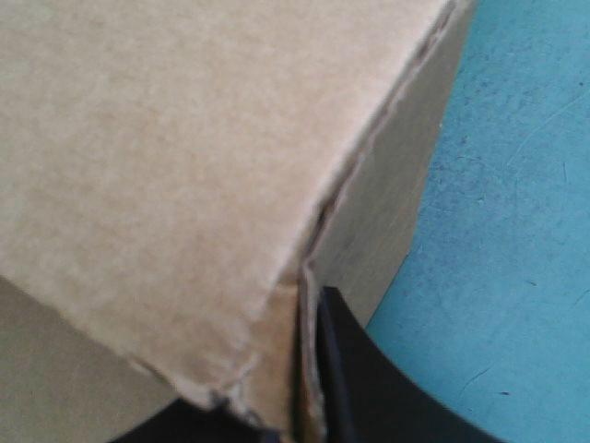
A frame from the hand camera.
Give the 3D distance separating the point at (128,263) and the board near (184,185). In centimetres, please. 1.8
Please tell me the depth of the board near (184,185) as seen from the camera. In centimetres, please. 9.1
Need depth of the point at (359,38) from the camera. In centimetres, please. 10.4
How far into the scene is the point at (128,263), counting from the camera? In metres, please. 0.085
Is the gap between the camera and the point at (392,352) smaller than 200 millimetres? Nope
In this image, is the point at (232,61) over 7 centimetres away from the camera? Yep
